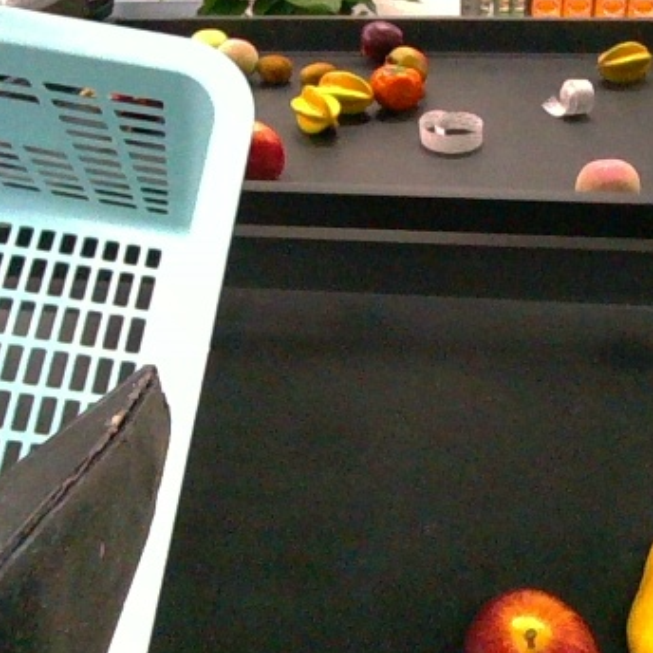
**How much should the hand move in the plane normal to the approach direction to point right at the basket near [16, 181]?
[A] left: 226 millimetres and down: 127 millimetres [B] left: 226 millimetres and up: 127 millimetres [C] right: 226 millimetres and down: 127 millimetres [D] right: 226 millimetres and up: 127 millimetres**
[A]

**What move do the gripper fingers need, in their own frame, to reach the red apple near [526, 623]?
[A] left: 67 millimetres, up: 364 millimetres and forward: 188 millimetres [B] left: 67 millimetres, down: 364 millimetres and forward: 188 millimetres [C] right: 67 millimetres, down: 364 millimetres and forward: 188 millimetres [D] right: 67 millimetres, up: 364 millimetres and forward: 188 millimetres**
[C]

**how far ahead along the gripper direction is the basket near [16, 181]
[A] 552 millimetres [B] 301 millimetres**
[B]

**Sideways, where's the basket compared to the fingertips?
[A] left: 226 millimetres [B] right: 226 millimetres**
[A]

